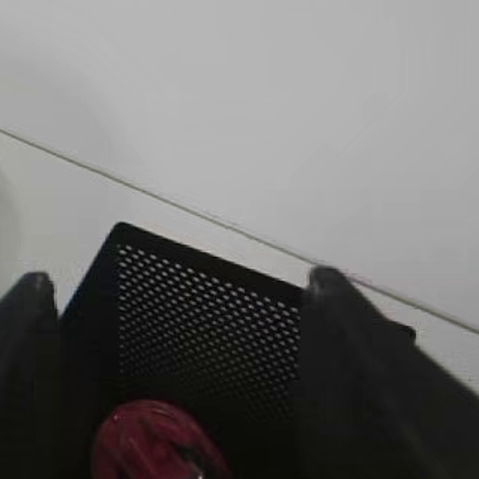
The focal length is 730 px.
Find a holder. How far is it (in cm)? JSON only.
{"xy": [210, 317], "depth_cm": 18.1}
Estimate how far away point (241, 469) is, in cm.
22.6
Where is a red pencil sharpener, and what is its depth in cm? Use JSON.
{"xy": [158, 463], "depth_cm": 21.3}
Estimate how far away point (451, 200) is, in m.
0.321
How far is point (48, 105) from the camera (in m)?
0.350
